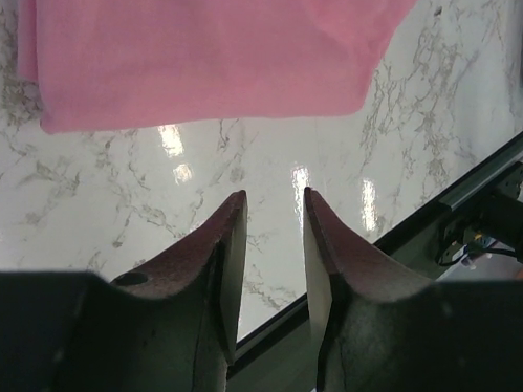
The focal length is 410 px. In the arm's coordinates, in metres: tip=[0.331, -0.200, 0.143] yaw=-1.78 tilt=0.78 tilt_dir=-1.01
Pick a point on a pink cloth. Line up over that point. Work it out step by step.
Pink cloth: at (174, 6)
Where the gripper would land: (161, 120)
Offset right in the image: about 0.012 m
Offset up in the image: about 0.062 m
Image right, in the arm's axes = (cos(yaw), sin(yaw)) = (cos(-1.78), sin(-1.78)) = (-0.208, -0.978)
Image up, in the arm's axes = (-sin(yaw), cos(yaw)) = (0.978, -0.208)
Move = offset right * image right + offset up * image up = 0.012 * (-0.208, -0.978) + 0.062 * (0.978, -0.208) = (0.058, -0.025) m
New position = tip + move = (0.331, -0.200) + (0.058, -0.025) = (0.389, -0.225) m
Length of the move = sqrt(0.058^2 + (-0.025)^2) = 0.063 m
Lined up already (within 0.02 m)? 0.063 >= 0.02, so no
